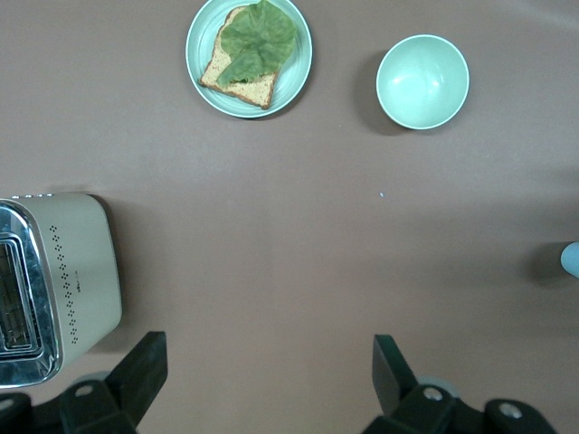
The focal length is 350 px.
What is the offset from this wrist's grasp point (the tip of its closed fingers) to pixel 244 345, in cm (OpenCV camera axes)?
(-7.5, 16.1, 46.1)

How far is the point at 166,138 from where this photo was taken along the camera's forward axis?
585 millimetres

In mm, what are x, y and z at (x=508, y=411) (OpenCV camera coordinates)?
(58, 52, 94)

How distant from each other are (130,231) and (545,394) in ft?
2.566

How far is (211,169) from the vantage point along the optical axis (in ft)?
1.931

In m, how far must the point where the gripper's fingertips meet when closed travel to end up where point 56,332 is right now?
0.423

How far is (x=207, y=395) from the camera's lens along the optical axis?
639mm

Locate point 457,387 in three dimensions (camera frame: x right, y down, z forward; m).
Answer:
(0.294, 0.297, 0.619)

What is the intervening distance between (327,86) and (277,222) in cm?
23.7

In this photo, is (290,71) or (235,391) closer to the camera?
(290,71)

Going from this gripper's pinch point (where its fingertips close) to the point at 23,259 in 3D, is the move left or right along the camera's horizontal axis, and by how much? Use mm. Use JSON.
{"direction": "left", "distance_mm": 327}

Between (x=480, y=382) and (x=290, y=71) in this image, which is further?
(x=480, y=382)

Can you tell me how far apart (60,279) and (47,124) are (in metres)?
0.292

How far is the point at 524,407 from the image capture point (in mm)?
95

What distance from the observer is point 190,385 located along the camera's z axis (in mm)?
638

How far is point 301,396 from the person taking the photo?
0.632 meters

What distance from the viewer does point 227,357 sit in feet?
2.063

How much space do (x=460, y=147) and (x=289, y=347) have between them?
0.447 meters

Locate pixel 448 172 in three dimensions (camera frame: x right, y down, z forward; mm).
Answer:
(257, -80, 575)

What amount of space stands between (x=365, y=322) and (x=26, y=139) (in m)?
0.661

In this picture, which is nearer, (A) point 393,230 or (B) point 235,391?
(A) point 393,230

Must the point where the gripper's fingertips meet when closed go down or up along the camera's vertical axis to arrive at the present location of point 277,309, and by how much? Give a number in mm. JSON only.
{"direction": "down", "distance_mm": 93}

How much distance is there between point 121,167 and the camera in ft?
1.948

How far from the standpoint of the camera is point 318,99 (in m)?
0.568

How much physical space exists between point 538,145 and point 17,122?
868 mm
